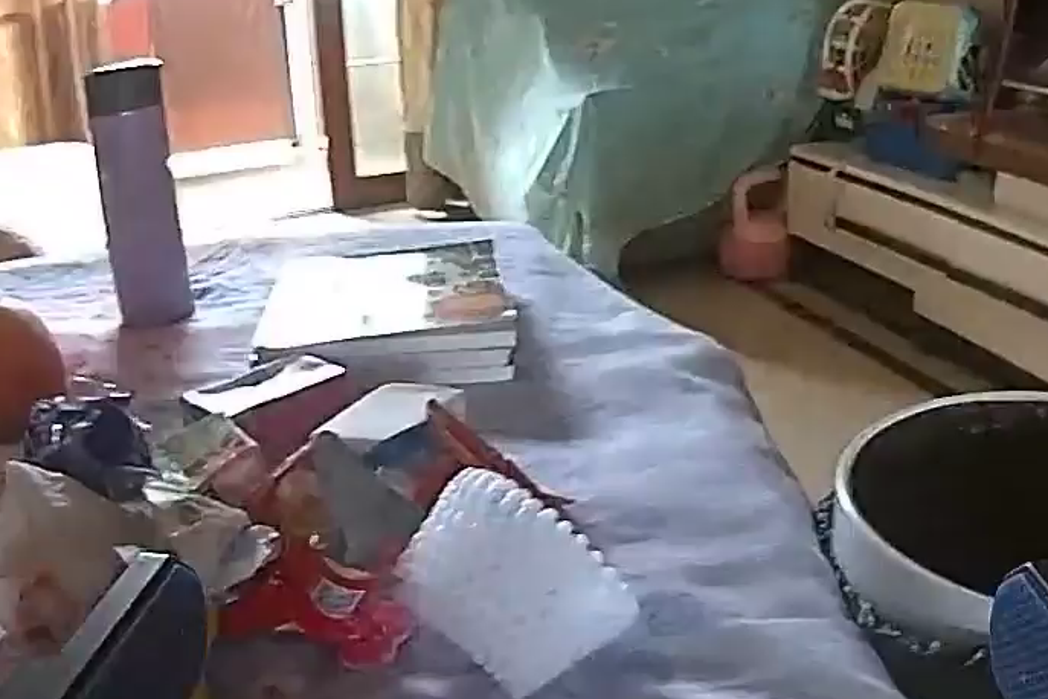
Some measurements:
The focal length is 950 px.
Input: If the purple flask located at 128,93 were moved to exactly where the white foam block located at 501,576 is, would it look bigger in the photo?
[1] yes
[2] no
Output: [1]
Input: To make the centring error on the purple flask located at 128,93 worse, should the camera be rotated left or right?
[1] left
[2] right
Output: [2]
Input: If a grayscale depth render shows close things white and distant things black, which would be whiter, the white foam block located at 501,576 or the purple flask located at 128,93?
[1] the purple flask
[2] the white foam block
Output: [2]
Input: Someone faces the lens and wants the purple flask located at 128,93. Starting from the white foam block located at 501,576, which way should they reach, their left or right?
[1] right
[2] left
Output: [1]
